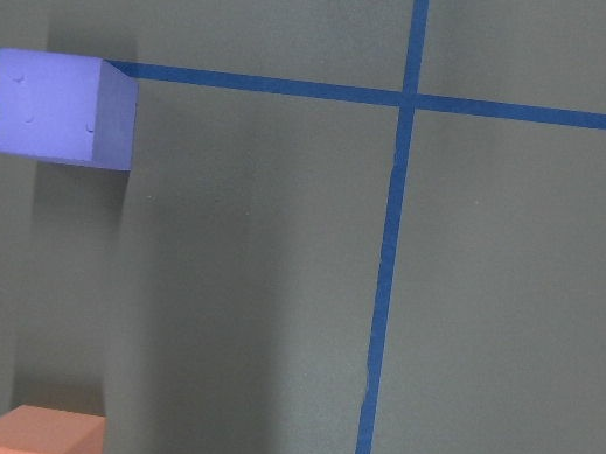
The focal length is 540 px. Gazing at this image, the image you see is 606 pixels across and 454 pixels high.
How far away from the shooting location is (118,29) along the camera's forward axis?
36.9 cm

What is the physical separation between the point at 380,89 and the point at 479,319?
16.8cm

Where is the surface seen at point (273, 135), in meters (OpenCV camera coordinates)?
(-0.020, -0.062, 0.365)

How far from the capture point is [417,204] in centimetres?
36.1

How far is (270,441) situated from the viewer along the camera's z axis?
1.205 ft

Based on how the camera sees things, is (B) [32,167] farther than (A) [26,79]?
Yes

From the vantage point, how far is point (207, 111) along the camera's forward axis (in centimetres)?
36.7

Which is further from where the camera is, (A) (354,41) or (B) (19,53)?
(A) (354,41)

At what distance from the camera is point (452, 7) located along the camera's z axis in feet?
1.175

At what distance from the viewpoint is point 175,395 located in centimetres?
37.0

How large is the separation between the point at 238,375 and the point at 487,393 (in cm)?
16.9

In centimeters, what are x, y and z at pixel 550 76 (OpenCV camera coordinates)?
(16.4, -10.0, 35.6)

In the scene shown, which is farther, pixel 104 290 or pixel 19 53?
pixel 104 290

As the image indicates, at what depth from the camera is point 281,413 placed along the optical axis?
367mm

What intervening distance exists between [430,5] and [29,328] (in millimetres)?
351

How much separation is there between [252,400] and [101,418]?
105mm

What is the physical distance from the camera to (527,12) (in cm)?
35.6

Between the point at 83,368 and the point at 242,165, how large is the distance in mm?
178

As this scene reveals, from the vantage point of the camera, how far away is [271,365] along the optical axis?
0.367 meters

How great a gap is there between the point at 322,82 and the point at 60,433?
0.928ft

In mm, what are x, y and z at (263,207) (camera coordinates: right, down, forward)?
(-27, -13, 366)
